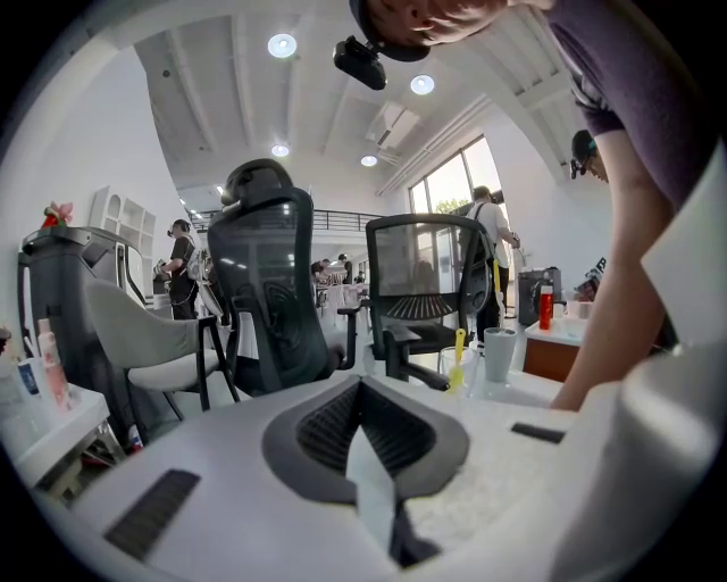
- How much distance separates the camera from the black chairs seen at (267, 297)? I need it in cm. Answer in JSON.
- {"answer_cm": 54.3}
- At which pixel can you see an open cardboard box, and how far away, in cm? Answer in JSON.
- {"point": null, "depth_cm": null}
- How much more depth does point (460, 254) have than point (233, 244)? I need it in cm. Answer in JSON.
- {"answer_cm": 14.5}
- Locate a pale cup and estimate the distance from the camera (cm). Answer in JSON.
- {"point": [499, 356], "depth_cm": 31.0}
